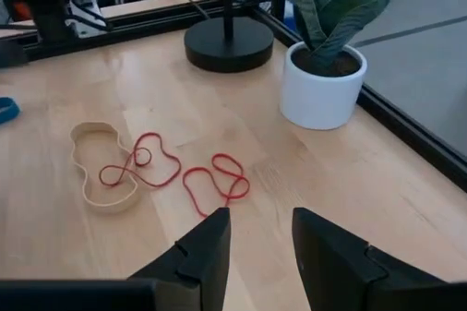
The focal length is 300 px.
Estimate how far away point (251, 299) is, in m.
0.245
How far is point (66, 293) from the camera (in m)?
0.035
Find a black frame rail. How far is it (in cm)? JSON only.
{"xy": [152, 22], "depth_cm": 55.8}
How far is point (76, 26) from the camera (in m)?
0.508
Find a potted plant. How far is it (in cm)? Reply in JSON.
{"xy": [325, 68], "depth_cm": 35.3}
